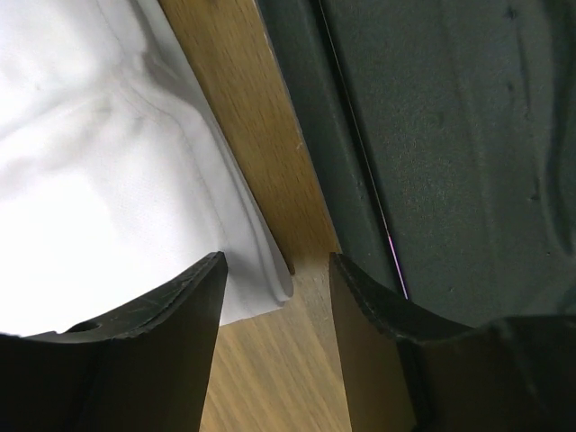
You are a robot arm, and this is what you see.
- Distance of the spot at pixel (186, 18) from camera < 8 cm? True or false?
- False
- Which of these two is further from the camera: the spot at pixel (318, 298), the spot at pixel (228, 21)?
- The spot at pixel (318, 298)
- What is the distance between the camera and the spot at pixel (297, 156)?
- About 14.4 cm
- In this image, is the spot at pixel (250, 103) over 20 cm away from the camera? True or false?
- False
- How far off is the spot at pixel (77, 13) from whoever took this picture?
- About 13.2 cm
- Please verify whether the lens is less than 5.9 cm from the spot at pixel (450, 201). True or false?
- False
